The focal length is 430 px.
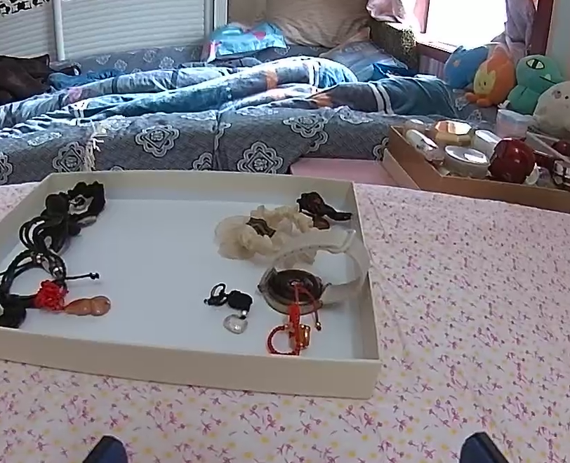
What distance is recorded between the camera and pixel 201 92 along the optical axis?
1.312m

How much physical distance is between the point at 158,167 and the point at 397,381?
0.648 metres

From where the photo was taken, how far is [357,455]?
0.204 metres

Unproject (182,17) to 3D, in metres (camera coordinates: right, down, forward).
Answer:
(-0.603, -1.320, 2.338)

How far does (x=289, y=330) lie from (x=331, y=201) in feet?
0.607

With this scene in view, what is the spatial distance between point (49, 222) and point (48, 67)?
2235mm

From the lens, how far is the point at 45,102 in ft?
4.783

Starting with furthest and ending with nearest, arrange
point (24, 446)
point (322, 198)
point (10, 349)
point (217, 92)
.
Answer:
1. point (217, 92)
2. point (322, 198)
3. point (10, 349)
4. point (24, 446)

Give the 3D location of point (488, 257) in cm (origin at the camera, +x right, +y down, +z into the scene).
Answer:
(19.5, 1.8, 38.3)

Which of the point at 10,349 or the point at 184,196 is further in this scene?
the point at 184,196

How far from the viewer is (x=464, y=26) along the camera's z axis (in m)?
1.766

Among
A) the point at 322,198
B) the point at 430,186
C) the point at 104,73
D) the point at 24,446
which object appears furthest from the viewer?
the point at 104,73

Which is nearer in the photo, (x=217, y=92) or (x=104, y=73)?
(x=217, y=92)

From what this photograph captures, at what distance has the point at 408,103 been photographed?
1005 mm

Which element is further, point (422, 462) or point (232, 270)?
point (232, 270)

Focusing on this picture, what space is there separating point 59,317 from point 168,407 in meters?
0.122

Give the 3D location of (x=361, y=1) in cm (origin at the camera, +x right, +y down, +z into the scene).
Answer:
(42.6, -135.3, 222.8)

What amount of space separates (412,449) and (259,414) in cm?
8.9

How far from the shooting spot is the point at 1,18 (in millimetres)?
2125

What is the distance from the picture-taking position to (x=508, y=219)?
44.5 centimetres

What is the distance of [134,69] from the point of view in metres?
2.188

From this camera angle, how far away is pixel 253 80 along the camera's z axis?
135.1 cm

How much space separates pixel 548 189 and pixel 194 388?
0.609 m
